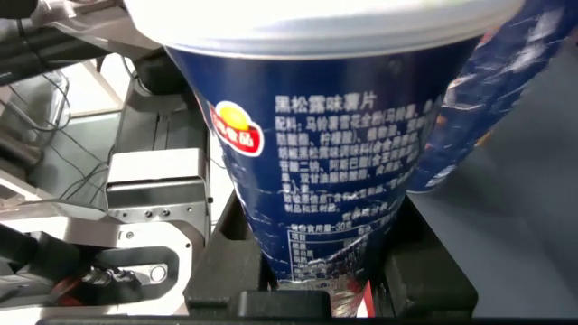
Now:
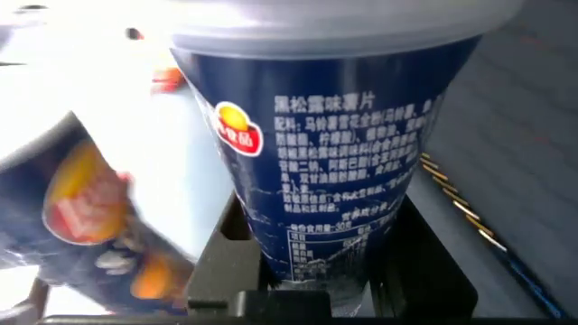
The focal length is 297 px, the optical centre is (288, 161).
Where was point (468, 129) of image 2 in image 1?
out of view
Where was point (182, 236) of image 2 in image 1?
hidden
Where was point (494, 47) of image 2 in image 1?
out of view
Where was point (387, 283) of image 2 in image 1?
on the gripper
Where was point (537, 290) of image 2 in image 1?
out of view
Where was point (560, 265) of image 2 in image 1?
out of view
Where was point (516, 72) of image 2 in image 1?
out of view
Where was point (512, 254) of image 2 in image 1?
out of view
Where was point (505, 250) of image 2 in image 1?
out of view
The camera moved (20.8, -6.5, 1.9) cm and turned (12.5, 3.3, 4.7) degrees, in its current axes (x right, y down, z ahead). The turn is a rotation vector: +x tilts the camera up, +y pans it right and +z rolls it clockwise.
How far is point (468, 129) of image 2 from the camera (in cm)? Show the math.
Same point in image 1: out of view, so can't triangulate
Estimated depth ≈ 23.3 cm
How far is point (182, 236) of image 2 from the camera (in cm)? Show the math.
Same point in image 1: hidden, so can't triangulate
Estimated depth ≈ 31.0 cm
